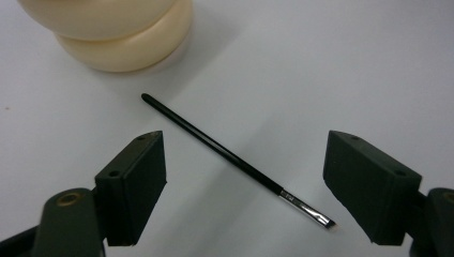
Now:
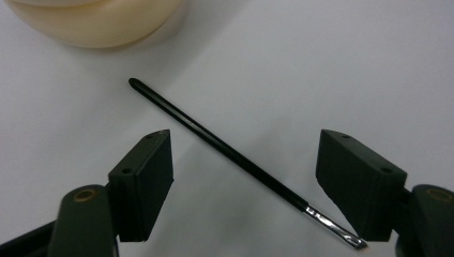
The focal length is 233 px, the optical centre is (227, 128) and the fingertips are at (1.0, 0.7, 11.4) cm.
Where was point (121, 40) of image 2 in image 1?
[138, 65]
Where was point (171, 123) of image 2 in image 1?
[174, 128]
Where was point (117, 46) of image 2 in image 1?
[134, 70]
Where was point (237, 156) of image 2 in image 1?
[233, 157]
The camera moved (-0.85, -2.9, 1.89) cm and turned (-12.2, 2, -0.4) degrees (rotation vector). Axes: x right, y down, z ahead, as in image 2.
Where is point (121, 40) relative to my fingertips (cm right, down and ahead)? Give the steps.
In image 1: (138, 65)
Lens distortion: small
With the camera's turn undone = (138, 65) rotated by (12.2, -2, 0.4) degrees = (121, 5)
Disparity in y = 5 - 40 = -35 px
Pixels from centre = 5 - 128 = -123 px
Depth = (focal length * move down - pixels from centre * move ahead) / disparity = (233 * (-2.9) - (-123) * 1.89) / (-35) = (-675.7 - (-232.47)) / (-35) = -443.23 / (-35) = 12.7 cm
Right of the camera = (x - centre x) * depth / focal length = (121 - 227) * 12.7 / 233 = -5.8 cm
Down from the camera = (y - centre y) * depth / focal length = (40 - 128) * 12.7 / 233 = -4.8 cm
From the fingertips = (right, down, depth) - fingertips = (-5.8, -4.8, 12.7) - (1.0, 0.7, 11.4) = (-6.8, -5.5, 1.3) cm
If I closed now, would that point be between the fingertips? no
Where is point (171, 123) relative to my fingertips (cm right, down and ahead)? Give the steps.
In image 1: (174, 128)
Lens distortion: small
With the camera's turn undone = (174, 128) rotated by (12.2, -2, 0.4) degrees = (164, 77)
Disparity in y = 77 - 123 = -46 px
Pixels from centre = 77 - 128 = -51 px
Depth = (focal length * move down - pixels from centre * move ahead) / disparity = (233 * (-2.9) - (-51) * 1.89) / (-46) = (-675.7 - (-96.39)) / (-46) = -579.31 / (-46) = 12.6 cm
Right of the camera = (x - centre x) * depth / focal length = (171 - 227) * 12.6 / 233 = -3.0 cm
Down from the camera = (y - centre y) * depth / focal length = (123 - 128) * 12.6 / 233 = -0.3 cm
From the fingertips = (right, down, depth) - fingertips = (-3.0, -0.3, 12.6) - (1.0, 0.7, 11.4) = (-4.0, -1.0, 1.2) cm
If I closed now, would that point be between the fingertips? maybe
